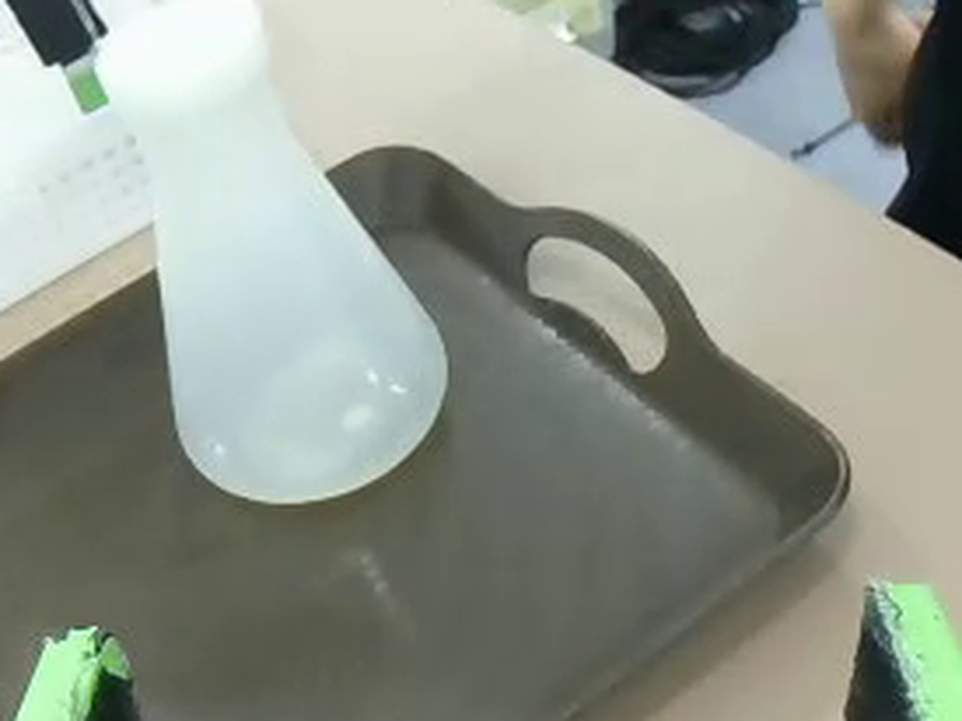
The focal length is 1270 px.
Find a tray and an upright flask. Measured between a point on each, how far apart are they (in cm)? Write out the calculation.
Tray: pixel (211, 652), depth ≈ 42.1 cm
Upright flask: pixel (274, 320), depth ≈ 40.8 cm
Gap across the image ≈ 11.6 cm
Depth gap = 42.1 − 40.8 = 1.3 cm
Total distance = √(gap across the image² + depth gap²) = √(11.6² + 1.3²) = 11.7 cm
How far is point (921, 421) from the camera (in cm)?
43.7
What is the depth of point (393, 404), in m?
0.44
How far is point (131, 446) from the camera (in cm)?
50.0
